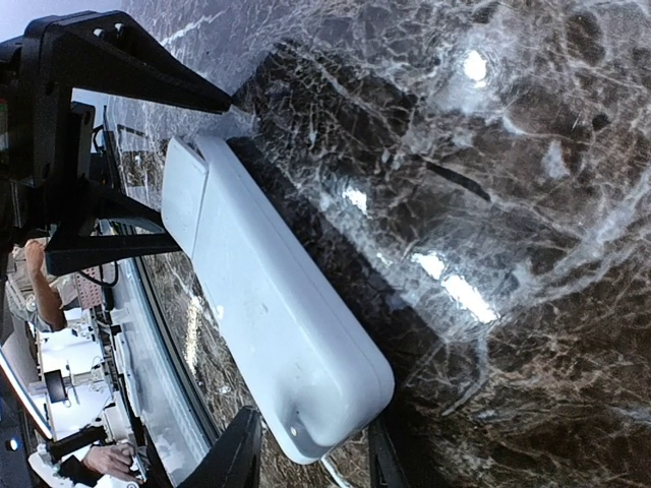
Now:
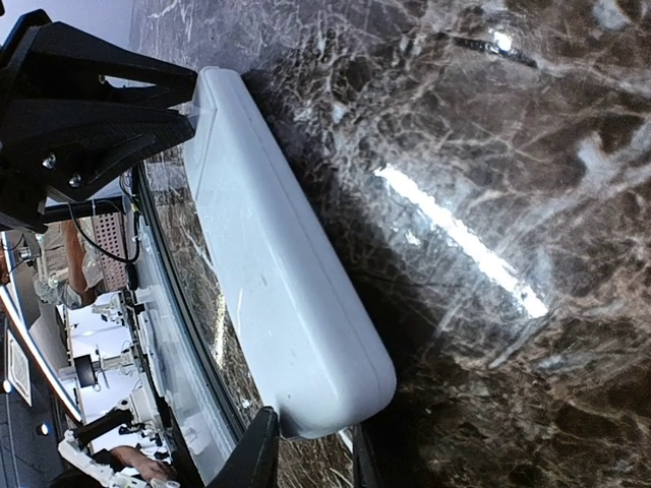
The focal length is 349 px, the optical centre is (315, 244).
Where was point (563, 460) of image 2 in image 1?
[499, 483]
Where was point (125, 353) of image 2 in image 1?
[96, 369]
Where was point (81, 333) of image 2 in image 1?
[52, 348]
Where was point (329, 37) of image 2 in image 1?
[319, 130]
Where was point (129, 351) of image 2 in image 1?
[100, 367]
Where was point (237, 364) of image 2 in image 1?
[223, 395]
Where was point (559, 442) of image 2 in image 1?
[496, 471]
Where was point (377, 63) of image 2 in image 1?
[362, 168]
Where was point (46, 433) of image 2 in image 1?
[15, 448]
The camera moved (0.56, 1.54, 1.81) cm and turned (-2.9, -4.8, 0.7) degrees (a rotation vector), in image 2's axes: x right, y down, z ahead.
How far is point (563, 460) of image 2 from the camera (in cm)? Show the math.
Match in image 1: (499, 483)
Lens distortion: too large to triangulate
Depth ≈ 4.5 cm
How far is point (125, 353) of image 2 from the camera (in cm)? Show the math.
Match in image 1: (96, 369)
Lens distortion: too large to triangulate
Depth ≈ 279.8 cm
